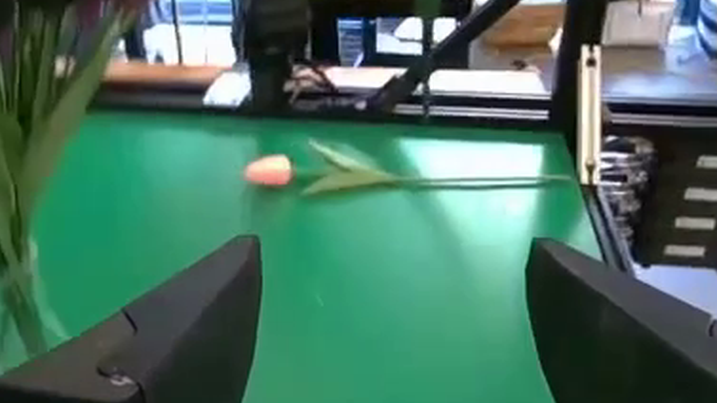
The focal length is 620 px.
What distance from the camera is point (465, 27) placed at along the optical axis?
667mm

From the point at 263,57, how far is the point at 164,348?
71.5cm

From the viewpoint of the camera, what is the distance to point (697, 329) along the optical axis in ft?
0.246

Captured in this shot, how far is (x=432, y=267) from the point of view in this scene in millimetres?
559

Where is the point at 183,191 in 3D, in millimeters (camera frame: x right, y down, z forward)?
(-186, -12, 646)

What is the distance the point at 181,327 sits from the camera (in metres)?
0.074

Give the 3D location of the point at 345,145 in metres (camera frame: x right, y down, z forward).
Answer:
(-0.017, -0.067, 0.732)

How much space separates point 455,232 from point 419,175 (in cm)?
10.3

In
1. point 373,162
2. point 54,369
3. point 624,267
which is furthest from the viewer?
point 373,162

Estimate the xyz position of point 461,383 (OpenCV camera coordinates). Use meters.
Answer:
(0.073, 0.130, 0.455)

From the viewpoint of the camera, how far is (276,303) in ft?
1.693

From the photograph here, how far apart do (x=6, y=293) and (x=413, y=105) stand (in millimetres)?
549

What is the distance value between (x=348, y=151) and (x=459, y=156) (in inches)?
5.02

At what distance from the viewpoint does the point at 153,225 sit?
598mm

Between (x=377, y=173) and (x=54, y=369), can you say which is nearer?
(x=54, y=369)

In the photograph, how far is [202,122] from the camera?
77.4 cm

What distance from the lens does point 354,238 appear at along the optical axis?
58.9cm

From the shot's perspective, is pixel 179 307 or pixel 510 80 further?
pixel 510 80

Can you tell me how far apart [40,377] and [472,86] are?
2.645 feet

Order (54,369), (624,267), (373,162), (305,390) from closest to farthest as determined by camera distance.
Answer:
(54,369) → (305,390) → (624,267) → (373,162)

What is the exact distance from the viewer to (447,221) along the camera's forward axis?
2.025ft

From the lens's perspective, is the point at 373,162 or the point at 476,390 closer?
the point at 476,390

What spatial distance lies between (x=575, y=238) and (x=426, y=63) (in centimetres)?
25.4
